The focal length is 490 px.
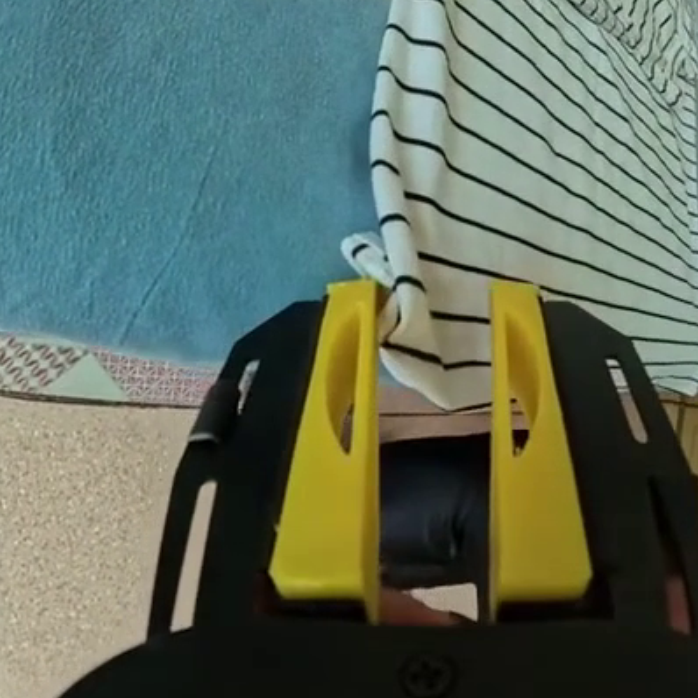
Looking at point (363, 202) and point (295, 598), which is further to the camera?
point (363, 202)

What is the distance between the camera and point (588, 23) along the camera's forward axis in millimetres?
344

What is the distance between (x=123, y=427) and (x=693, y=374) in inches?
33.26

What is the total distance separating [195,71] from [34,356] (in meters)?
0.631

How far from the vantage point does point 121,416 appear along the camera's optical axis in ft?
2.387

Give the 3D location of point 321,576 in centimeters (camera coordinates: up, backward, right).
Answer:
(-3.2, -6.7, -0.5)

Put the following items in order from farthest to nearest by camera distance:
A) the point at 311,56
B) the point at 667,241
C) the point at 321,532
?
the point at 667,241, the point at 311,56, the point at 321,532

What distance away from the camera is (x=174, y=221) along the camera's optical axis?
16.3cm

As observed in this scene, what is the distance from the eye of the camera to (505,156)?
27.0cm

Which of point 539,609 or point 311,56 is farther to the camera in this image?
point 311,56

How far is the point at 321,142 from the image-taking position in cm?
19.3

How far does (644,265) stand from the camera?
420 millimetres

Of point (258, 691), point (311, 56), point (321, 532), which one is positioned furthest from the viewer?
point (311, 56)

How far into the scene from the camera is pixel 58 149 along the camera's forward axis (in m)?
0.134

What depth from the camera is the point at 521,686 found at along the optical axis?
0.154 ft

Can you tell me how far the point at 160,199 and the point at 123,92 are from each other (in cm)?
3.9

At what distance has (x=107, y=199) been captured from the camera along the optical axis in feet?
0.484

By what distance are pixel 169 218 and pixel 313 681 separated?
0.149 m

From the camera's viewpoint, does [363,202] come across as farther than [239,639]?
Yes

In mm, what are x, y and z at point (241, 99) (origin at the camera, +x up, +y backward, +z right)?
(92, -170, -43)

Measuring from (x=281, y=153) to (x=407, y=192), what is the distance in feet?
0.203

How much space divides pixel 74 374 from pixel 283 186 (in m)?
0.631

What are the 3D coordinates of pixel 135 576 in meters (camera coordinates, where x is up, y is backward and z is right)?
(-0.378, -0.750, -0.364)
